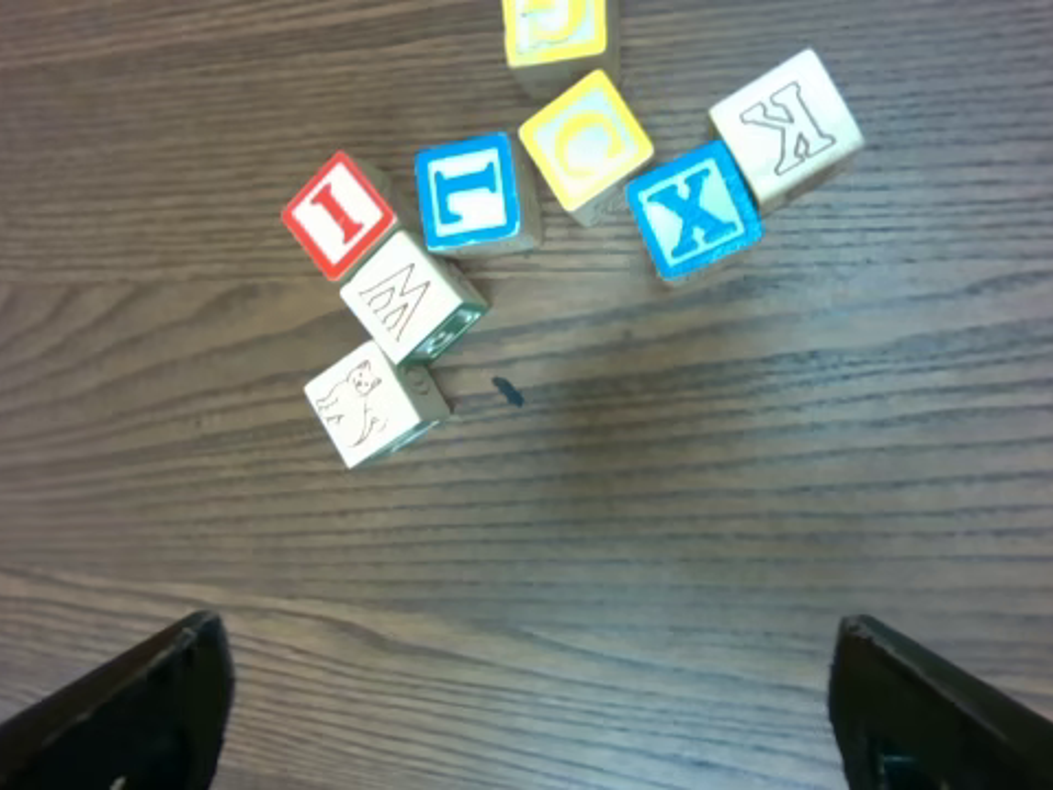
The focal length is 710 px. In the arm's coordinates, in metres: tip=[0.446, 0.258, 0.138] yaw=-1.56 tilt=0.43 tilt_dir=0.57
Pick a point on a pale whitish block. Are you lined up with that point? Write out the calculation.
Pale whitish block: at (784, 121)
Spot straight below the gripper: (632, 469)
Offset right in the image ≈ 0.042 m
Offset up in the image ≈ 0.101 m
Image right, in the arm's axes = (cos(yaw), sin(yaw)) = (cos(-1.56), sin(-1.56)) = (0.011, -1.000)
Image up, in the arm's axes = (-sin(yaw), cos(yaw)) = (1.000, 0.011)
Move = offset right · image right + offset up · image up = 0.042 · (0.011, -1.000) + 0.101 · (1.000, 0.011) = (0.101, -0.041) m
Goal = tip + move = (0.446, 0.258) + (0.101, -0.041) = (0.547, 0.217) m
Length of the move = √(0.101² + (-0.041)²) = 0.109 m
Lined up (within 0.02 m)? 0.109 ≥ 0.02, so no
